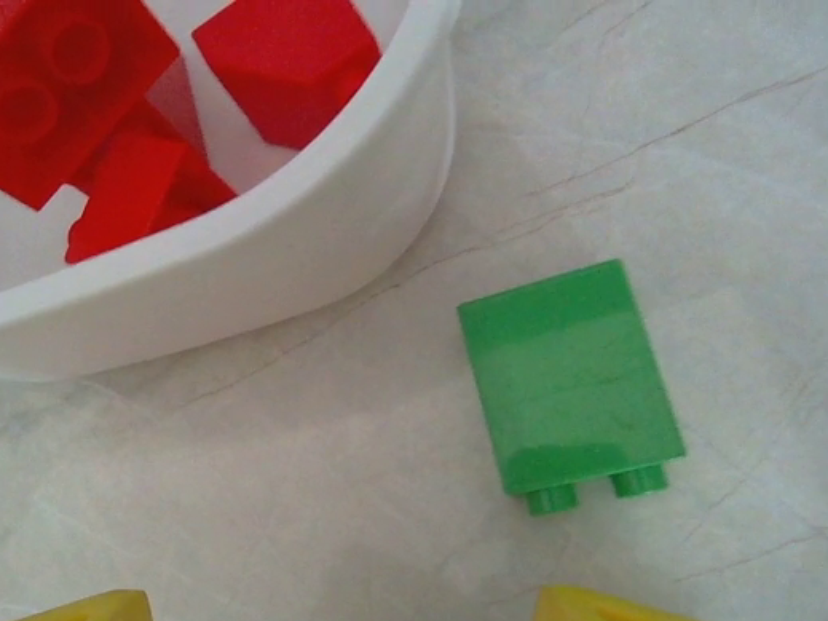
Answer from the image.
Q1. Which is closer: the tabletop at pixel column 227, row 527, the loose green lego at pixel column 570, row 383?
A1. loose green lego

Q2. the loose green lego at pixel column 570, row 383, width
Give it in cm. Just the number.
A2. 3.2

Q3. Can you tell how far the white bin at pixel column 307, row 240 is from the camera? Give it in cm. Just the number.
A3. 9.7

